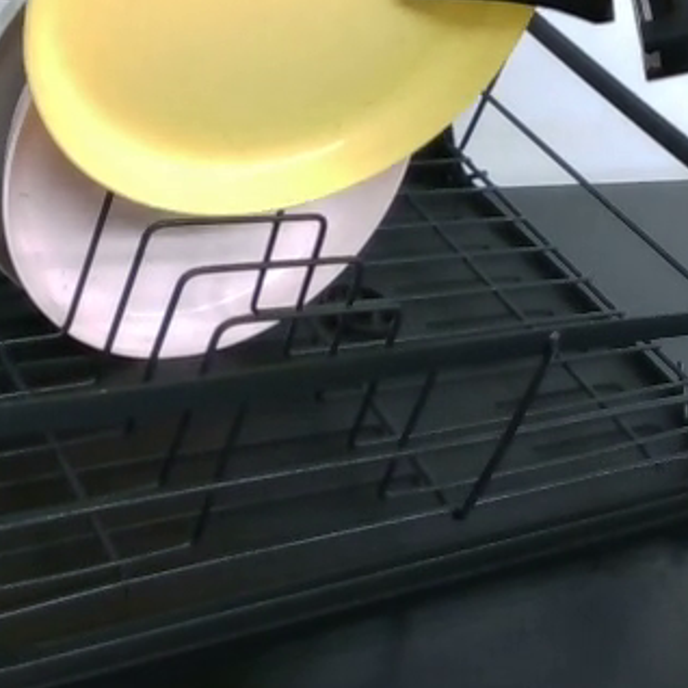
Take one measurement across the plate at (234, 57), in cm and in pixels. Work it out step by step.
Real size: about 18.0 cm
Edges: (27, 16), (528, 16)
Size in pixels = 528 - 27 = 501 px
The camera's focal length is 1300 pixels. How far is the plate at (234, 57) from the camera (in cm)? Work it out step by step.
Distance = focal length * real size / size in pixels = 1300 * 18.0 / 501 = 46.7 cm
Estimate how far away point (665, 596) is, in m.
0.579
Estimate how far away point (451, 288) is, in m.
0.708
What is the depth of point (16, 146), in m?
0.477
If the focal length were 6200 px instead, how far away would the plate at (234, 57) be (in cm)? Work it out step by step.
Distance = focal length * real size / size in pixels = 6200 * 18.0 / 501 = 222.8 cm
